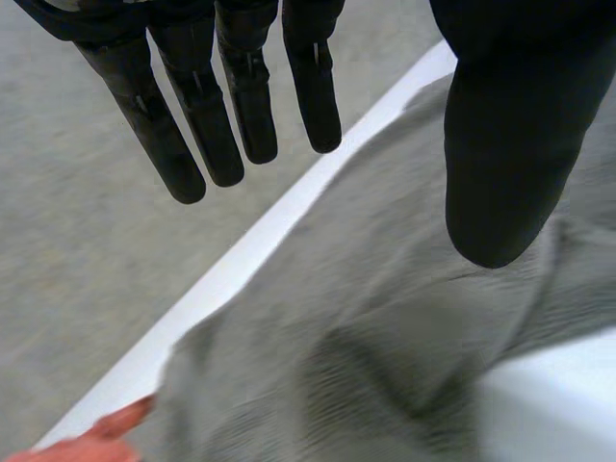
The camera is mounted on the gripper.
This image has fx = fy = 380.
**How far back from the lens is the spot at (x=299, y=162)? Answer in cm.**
I'd say 76.8 cm.

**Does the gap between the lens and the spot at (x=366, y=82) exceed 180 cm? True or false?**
False.

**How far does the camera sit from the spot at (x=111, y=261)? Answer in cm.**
Approximately 61.4 cm.

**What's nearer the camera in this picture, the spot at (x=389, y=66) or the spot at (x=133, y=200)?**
That would be the spot at (x=133, y=200).

